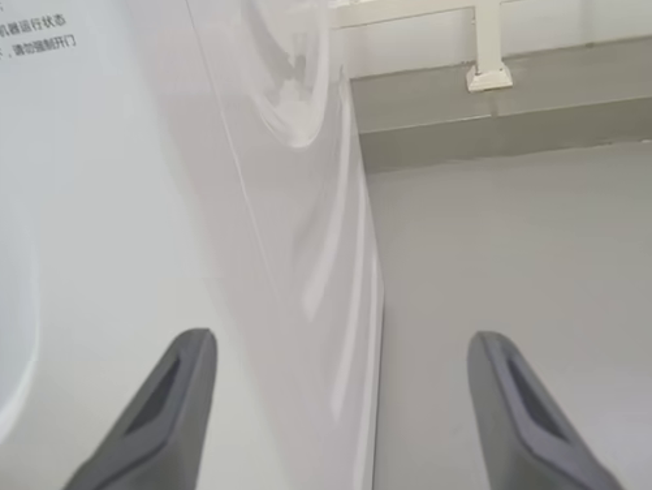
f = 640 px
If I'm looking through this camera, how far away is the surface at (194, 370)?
0.092 meters.

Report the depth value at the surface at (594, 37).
1.109 meters.

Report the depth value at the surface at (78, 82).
0.203 meters.

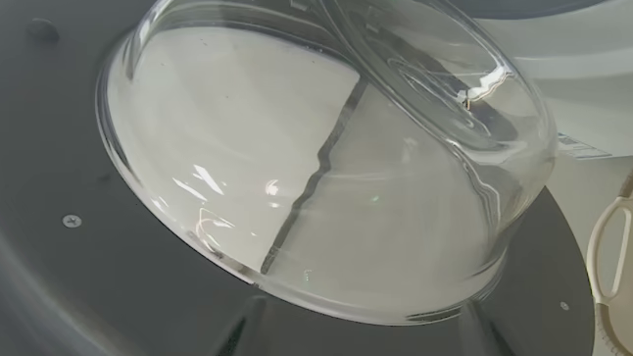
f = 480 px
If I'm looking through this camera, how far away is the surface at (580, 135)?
0.596 meters.

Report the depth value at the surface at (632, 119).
0.502 meters.

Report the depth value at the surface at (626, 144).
0.570 meters.

